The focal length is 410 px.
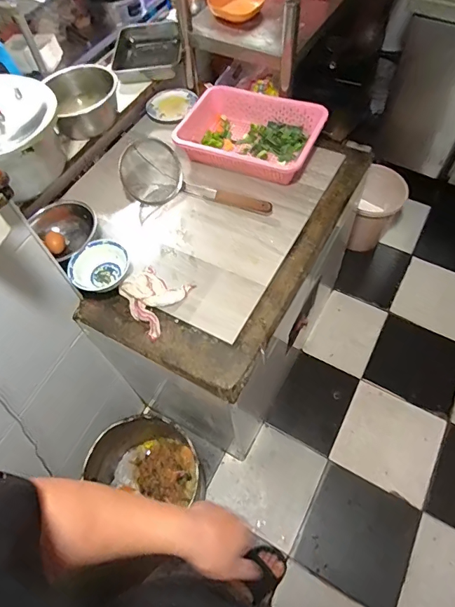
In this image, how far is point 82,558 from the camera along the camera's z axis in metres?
0.402

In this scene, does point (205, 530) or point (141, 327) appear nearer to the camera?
point (205, 530)

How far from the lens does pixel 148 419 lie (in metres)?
1.101

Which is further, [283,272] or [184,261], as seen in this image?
[184,261]

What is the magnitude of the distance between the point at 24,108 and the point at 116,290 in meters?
0.419

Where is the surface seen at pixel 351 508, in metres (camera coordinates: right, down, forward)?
(0.358, 0.588, 1.212)

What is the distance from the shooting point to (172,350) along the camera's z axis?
82.0 centimetres

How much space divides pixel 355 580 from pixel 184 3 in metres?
1.597

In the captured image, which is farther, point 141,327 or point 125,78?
point 125,78

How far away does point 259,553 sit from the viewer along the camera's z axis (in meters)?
1.189

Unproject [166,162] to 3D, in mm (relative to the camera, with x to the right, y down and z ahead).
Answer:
(-150, -349, 997)

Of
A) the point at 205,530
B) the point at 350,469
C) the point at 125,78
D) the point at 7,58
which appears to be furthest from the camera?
the point at 7,58

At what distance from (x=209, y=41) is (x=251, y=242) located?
0.601 m

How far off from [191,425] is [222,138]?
883mm

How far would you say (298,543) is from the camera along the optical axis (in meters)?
1.215

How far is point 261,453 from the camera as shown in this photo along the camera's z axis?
132.2 centimetres

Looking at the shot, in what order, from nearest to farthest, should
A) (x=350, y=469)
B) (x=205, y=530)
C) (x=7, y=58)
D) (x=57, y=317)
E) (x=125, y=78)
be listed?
(x=205, y=530)
(x=57, y=317)
(x=125, y=78)
(x=350, y=469)
(x=7, y=58)

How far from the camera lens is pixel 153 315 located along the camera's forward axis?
849 mm

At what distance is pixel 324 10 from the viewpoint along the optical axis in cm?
105.5

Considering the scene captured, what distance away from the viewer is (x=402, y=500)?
118.8cm

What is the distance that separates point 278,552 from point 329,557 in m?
0.143

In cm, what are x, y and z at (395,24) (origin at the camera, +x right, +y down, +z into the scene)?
(65.3, -108.8, 154.6)

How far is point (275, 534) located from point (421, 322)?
0.868 metres
